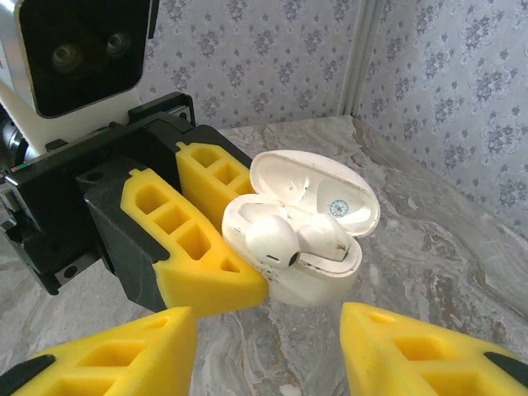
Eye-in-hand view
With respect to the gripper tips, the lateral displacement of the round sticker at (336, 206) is 2 centimeters to the right.
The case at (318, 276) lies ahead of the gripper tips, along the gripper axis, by 1 centimeter.
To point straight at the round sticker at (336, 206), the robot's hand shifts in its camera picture up.
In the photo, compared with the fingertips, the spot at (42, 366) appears lower.
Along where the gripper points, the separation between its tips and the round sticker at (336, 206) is 3 centimeters.
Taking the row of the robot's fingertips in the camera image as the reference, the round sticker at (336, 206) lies above it.
